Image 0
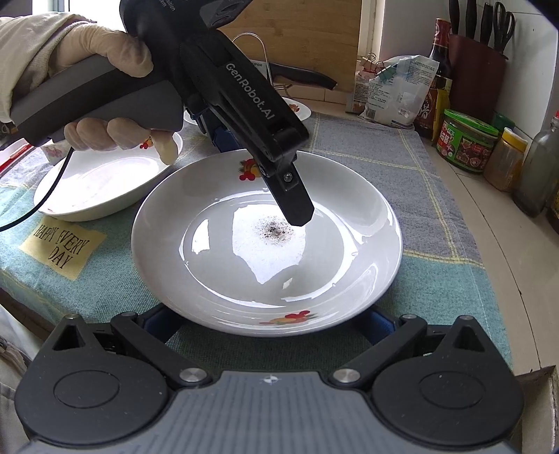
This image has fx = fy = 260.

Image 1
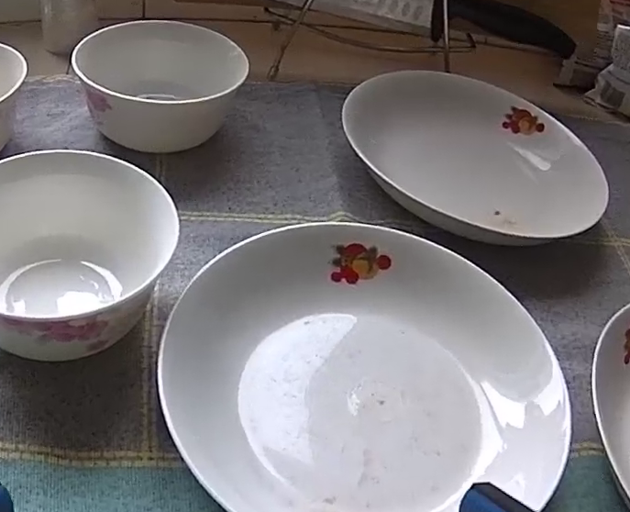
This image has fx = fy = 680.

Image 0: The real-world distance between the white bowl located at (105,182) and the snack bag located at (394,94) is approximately 465 mm.
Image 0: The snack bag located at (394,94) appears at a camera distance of 372 mm.
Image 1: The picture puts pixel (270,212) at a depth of 396 mm.
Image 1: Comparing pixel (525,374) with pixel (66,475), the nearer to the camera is pixel (66,475).
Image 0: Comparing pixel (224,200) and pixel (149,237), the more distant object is pixel (224,200).
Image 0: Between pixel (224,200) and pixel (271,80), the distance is 314 mm.
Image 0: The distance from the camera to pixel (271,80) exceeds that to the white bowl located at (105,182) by 159 mm.
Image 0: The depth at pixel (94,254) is 176 mm.
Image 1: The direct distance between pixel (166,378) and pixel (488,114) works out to 336 mm.
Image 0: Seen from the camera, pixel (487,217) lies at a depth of 235 mm.
